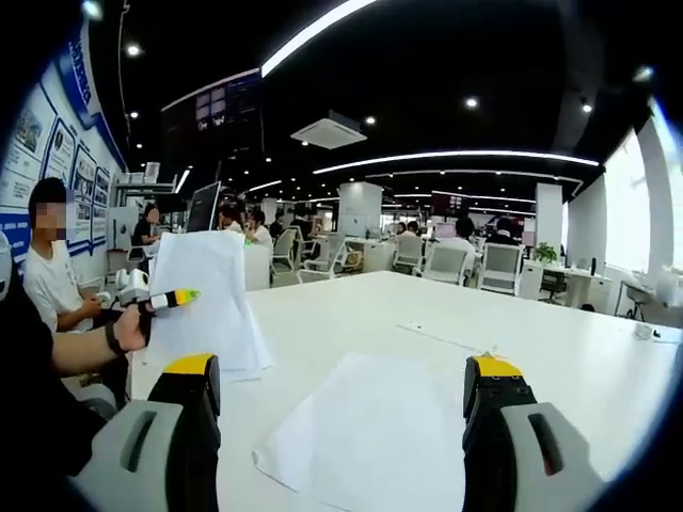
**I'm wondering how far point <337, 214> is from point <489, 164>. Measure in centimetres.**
I get 383.1 cm.

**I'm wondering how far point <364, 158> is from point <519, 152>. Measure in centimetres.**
I get 327.4 cm.

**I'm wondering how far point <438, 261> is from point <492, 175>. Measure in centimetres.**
I get 408.0 cm.

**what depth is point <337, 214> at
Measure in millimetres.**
It's 5295 mm away.

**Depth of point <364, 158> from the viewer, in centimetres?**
About 462.4 cm from the camera.

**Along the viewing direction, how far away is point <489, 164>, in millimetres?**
Its depth is about 3933 mm.

